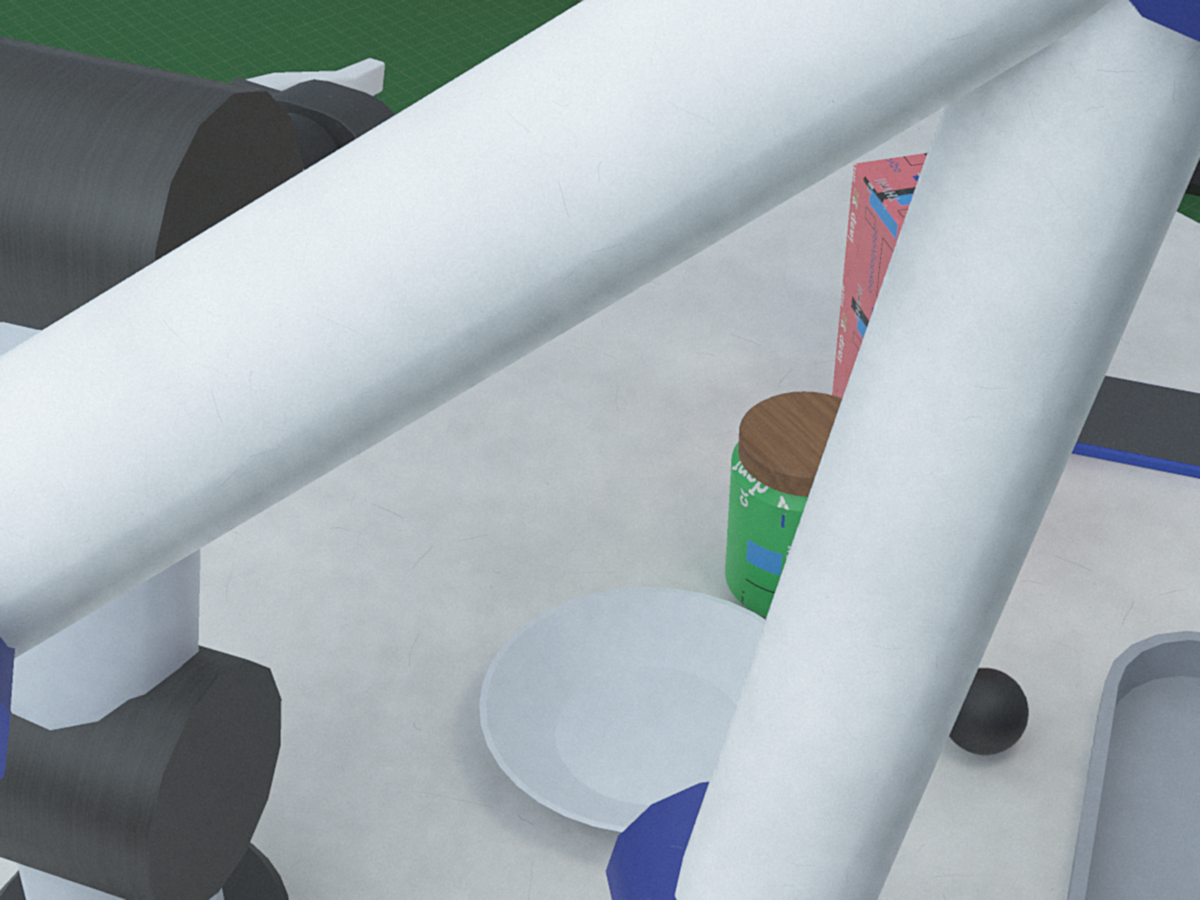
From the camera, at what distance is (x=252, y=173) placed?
0.670m

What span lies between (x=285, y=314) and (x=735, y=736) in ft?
0.724

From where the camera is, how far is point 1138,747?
0.958 metres

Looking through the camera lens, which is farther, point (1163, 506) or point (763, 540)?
point (1163, 506)

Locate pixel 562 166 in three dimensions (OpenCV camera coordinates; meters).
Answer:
(-0.008, -0.057, 0.417)

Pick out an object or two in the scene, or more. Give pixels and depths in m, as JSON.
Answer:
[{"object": "ball", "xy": [991, 714], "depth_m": 0.932}]

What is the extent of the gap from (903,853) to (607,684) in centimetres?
16.3

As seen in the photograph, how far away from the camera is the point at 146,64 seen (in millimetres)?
2738

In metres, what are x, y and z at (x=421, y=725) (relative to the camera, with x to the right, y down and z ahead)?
(-0.083, 0.128, 0.970)

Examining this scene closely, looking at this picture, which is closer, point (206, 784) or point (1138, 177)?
point (1138, 177)

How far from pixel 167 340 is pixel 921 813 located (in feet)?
1.915

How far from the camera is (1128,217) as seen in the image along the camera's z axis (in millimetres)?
461

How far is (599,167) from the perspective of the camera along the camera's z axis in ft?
1.368

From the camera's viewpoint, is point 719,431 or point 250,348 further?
point 719,431

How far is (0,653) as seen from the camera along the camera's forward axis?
442 millimetres

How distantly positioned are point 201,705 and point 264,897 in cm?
15.1

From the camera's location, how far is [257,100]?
2.172 ft

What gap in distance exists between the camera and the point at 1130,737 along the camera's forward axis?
96.3 centimetres
